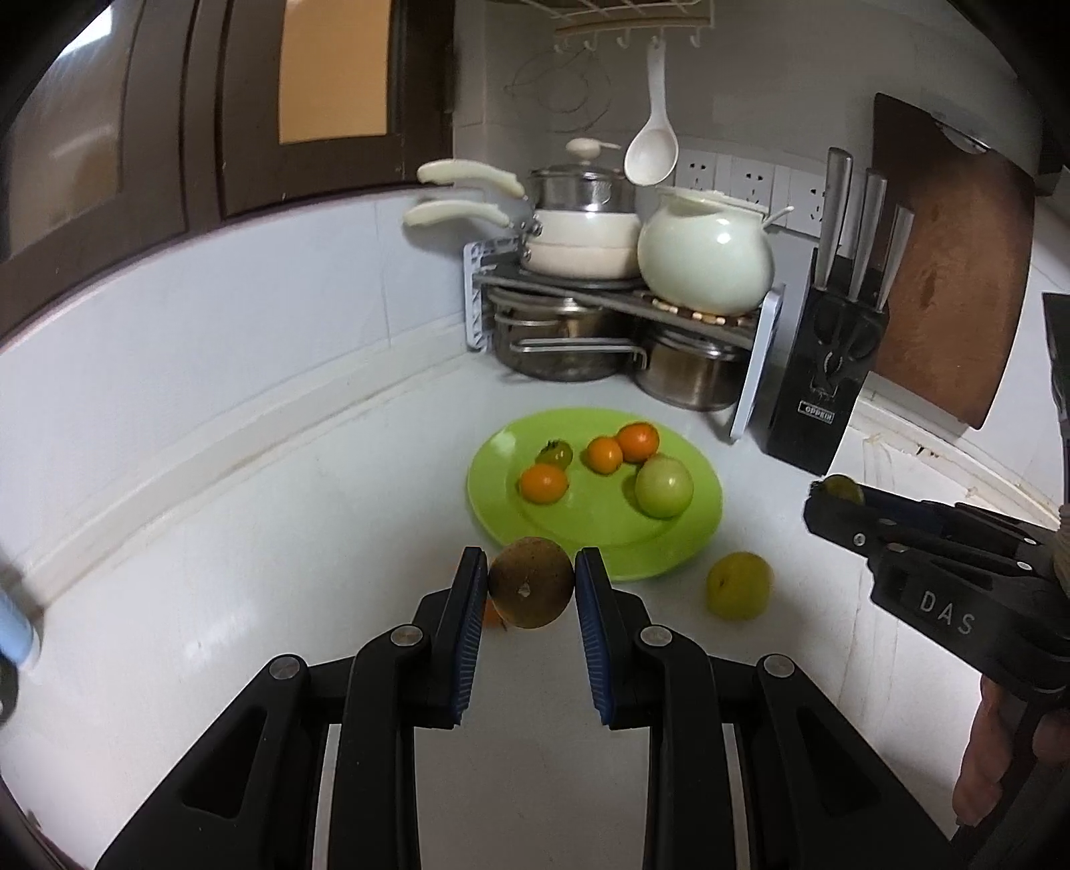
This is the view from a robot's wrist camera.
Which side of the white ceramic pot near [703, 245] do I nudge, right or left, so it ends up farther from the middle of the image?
left
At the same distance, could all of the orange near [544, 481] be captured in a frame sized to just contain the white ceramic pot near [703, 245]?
yes
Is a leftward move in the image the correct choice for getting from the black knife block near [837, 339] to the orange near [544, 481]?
yes
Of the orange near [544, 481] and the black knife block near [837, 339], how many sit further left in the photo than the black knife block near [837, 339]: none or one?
one
